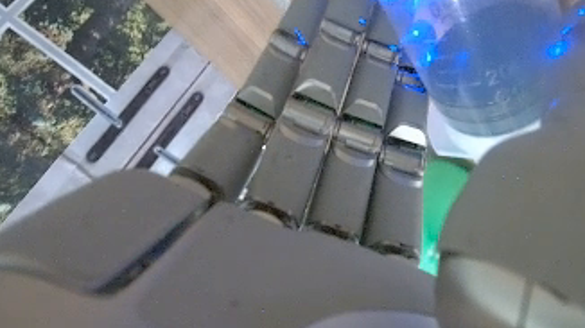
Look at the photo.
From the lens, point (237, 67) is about 455 millimetres away.
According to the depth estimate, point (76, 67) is 473 millimetres from the camera.
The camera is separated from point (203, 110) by 519 millimetres.
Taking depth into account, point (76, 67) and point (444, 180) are 405 millimetres apart.
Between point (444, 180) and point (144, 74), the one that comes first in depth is point (444, 180).
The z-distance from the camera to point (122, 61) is 487 millimetres.
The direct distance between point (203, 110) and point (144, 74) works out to 74 millimetres.
